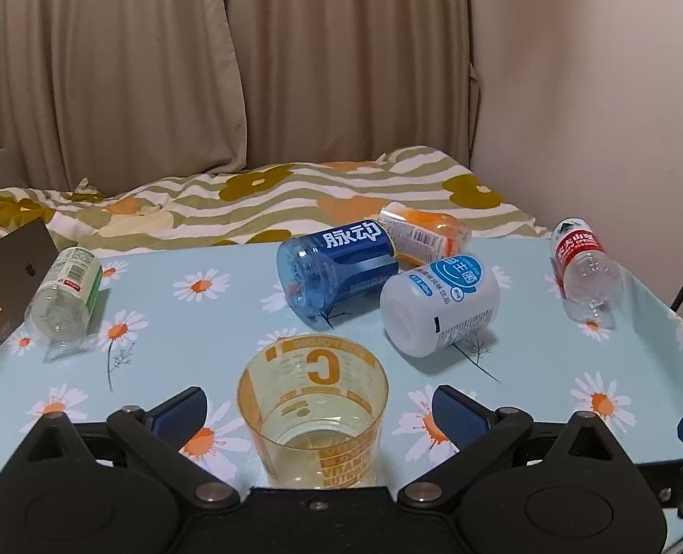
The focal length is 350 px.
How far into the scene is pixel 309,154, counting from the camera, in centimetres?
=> Approximately 147.7 centimetres
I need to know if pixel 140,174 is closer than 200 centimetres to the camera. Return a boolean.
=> True
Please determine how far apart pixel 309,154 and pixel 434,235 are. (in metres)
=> Approximately 1.280 metres
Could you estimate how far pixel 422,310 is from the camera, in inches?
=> Approximately 8.7 inches
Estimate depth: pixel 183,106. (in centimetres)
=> Approximately 119.4 centimetres
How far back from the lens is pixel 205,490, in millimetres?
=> Approximately 55 millimetres
